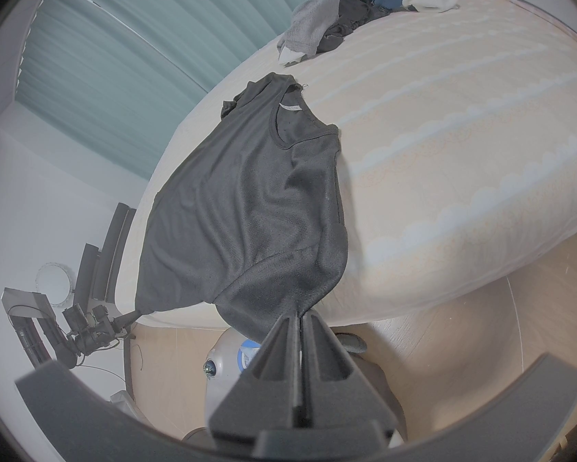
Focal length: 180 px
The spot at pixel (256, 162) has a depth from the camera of 229 millimetres.
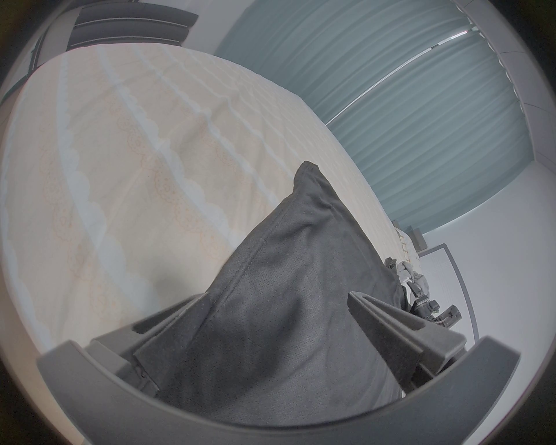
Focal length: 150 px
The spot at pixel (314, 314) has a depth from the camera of 134 millimetres.
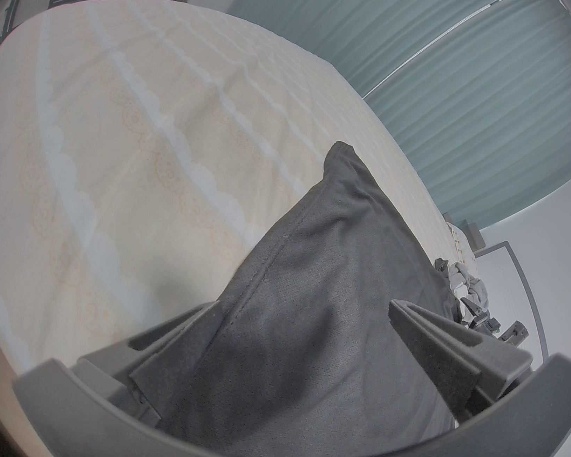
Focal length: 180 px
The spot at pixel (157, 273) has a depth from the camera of 83 millimetres.
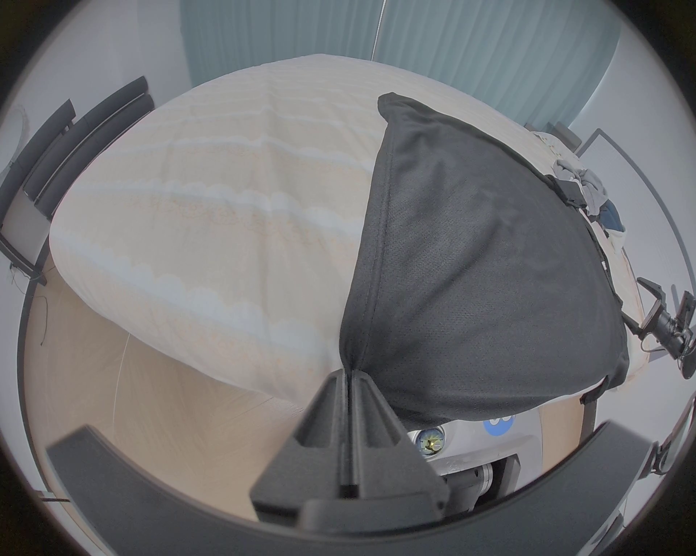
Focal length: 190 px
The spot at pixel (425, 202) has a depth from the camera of 139 millimetres.
